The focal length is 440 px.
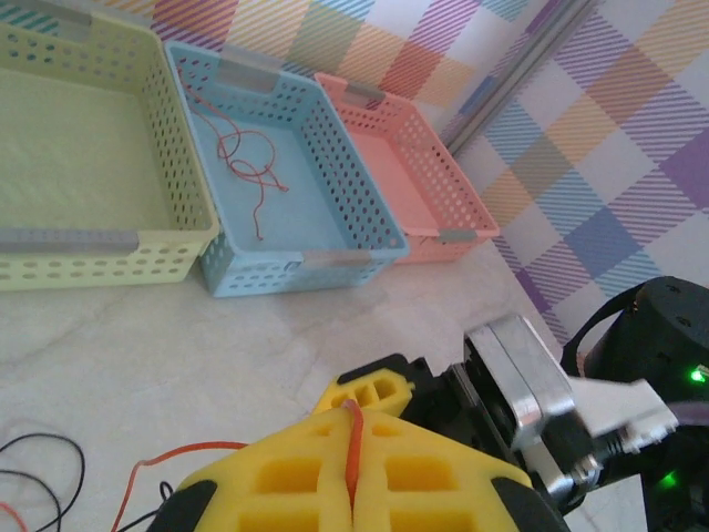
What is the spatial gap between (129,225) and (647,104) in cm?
73.2

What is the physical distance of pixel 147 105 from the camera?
48.3 centimetres

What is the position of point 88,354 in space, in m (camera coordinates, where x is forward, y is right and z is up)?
(0.323, -0.195, -0.065)

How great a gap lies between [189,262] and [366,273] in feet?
0.631

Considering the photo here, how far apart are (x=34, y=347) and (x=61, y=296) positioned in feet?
0.150

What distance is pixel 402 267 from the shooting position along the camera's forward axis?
1.928 feet

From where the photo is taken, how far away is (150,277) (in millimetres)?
370

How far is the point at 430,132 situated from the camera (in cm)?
70.7

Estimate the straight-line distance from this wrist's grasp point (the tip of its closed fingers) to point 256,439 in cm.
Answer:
28.8

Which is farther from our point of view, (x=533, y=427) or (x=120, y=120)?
(x=120, y=120)

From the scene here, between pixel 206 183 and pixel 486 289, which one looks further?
pixel 486 289

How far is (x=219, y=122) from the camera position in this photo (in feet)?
1.827

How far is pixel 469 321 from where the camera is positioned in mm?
594

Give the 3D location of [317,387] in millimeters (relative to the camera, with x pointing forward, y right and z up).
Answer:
(409, -29, -112)

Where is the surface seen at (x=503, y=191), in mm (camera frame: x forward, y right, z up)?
(840, 301, 148)

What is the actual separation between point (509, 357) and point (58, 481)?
0.284m

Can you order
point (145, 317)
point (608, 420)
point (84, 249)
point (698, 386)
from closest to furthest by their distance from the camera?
point (608, 420) < point (698, 386) < point (84, 249) < point (145, 317)

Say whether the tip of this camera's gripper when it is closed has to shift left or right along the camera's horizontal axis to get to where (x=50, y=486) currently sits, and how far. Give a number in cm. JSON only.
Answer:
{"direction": "left", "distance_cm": 18.6}

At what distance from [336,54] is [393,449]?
651 millimetres

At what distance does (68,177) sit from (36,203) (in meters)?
0.042

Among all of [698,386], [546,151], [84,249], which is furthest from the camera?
[546,151]

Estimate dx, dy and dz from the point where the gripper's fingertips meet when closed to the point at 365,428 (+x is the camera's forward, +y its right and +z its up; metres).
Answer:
(-0.013, 0.002, 0.006)

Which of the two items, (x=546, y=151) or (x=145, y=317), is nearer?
(x=145, y=317)

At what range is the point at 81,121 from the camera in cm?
44.5

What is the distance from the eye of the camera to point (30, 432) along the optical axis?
0.278m

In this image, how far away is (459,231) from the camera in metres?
0.554

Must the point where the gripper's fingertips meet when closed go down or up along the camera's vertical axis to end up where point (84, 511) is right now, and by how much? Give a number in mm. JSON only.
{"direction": "down", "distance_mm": 117}
